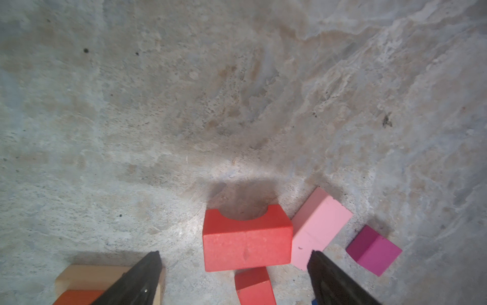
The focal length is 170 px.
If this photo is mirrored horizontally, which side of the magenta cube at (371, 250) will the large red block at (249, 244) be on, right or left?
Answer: Right
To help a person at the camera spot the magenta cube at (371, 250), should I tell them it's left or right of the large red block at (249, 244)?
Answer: Right
